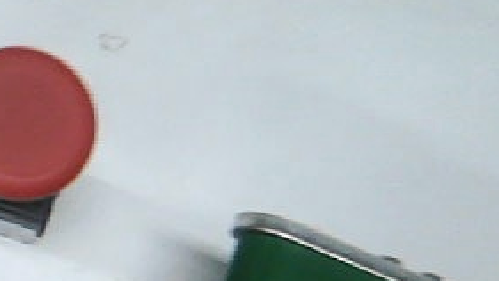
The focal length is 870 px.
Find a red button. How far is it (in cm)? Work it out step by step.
Position in the image: (18, 118)
Endpoints: (18, 48), (18, 200)
Span in the image = 200 - 48 = 152 px
True span ≈ 3.7 cm
Depth = focal length × true span / span in the image = 870 × 3.7 / 152 = 21.2 cm
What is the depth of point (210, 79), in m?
0.309
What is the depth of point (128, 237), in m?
0.294
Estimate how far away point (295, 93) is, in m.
0.316
